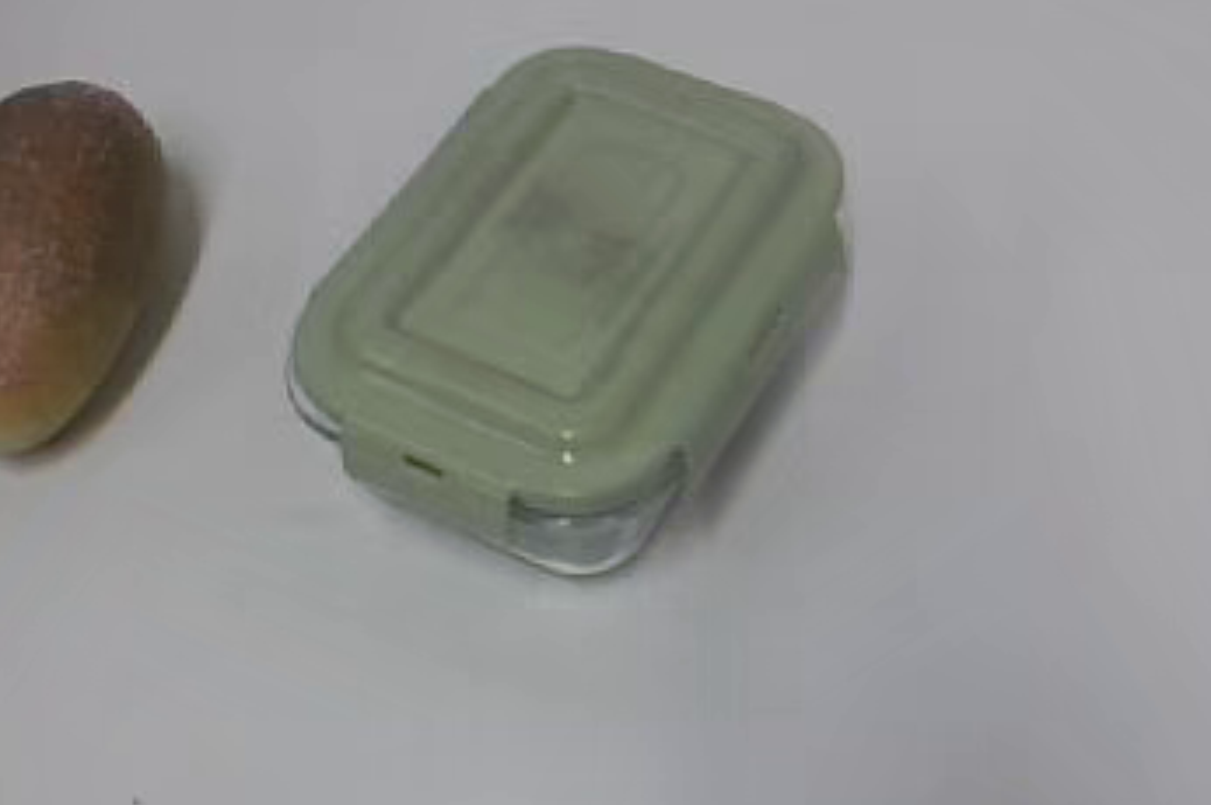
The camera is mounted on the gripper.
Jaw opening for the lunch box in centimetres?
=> 11
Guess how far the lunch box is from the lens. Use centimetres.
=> 41
